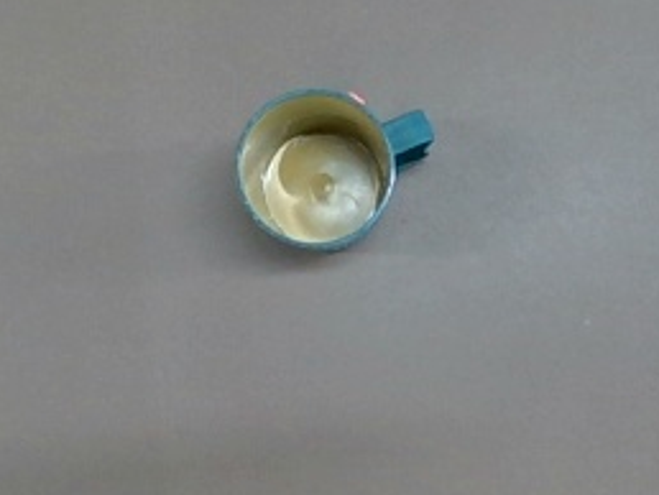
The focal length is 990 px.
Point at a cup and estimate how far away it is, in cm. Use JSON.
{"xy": [318, 159], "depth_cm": 60.1}
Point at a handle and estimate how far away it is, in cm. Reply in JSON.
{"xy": [407, 133], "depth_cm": 55.3}
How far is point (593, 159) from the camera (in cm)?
60.3
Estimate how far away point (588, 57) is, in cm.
60.0
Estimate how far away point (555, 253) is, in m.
0.61
